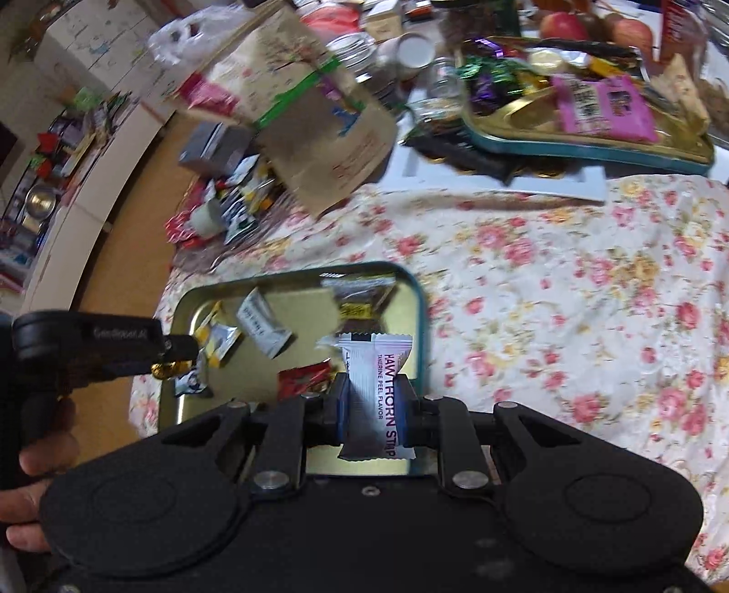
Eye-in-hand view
**Checking: how far is the spot at (171,305) from the floral-clothed tabletop at (570,297), in cm?**
Best guess: 46.1 centimetres.

**Checking: how far is the spot at (659,255) from the white hawthorn strip packet at (376,392), in cm?**
Best guess: 27.9 centimetres.

**Checking: how far is the spot at (282,106) from the spot at (461,300), in cm?**
Best guess: 25.8 centimetres.

